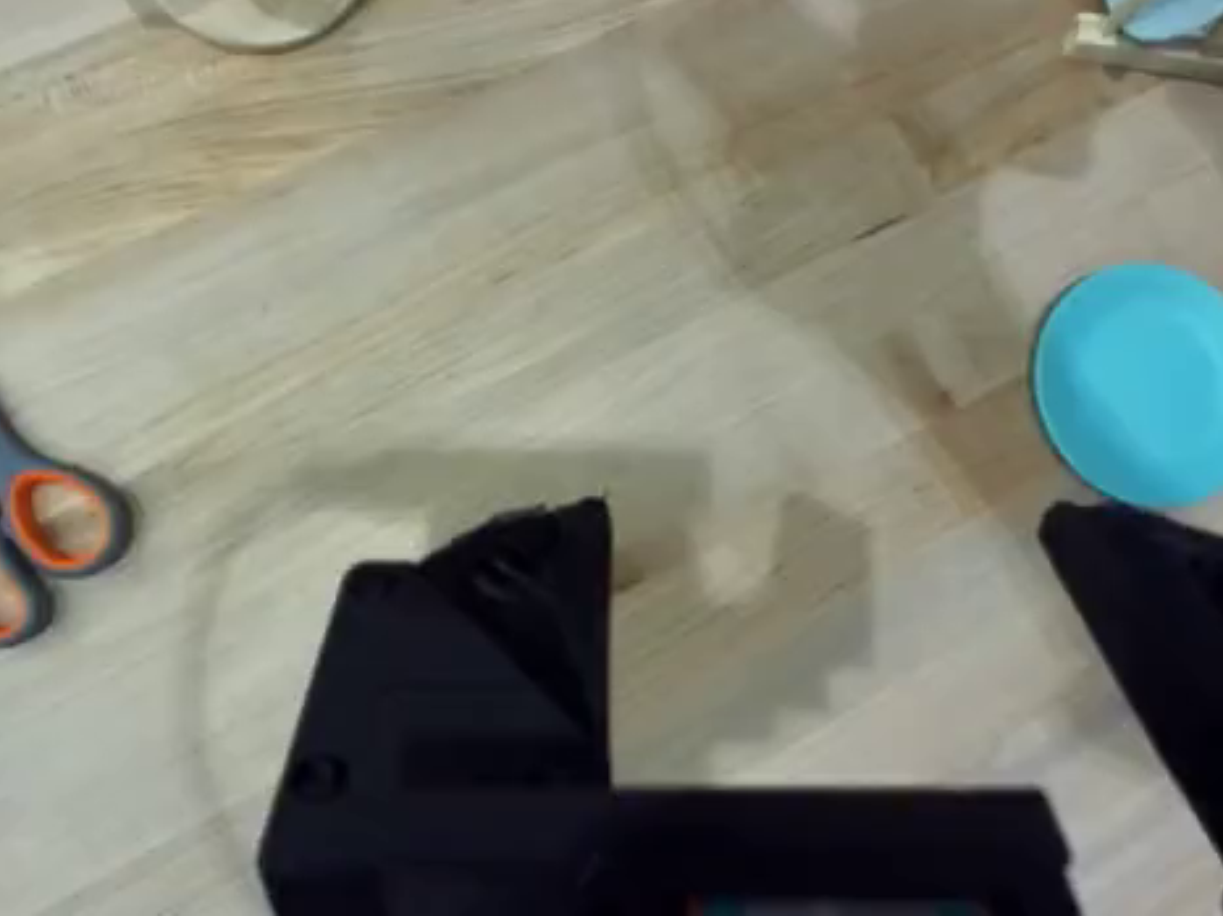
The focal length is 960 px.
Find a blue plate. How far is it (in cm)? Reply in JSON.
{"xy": [1153, 395], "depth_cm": 44.3}
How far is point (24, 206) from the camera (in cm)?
40.2
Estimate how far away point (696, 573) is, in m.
0.41
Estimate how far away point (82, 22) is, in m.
0.41
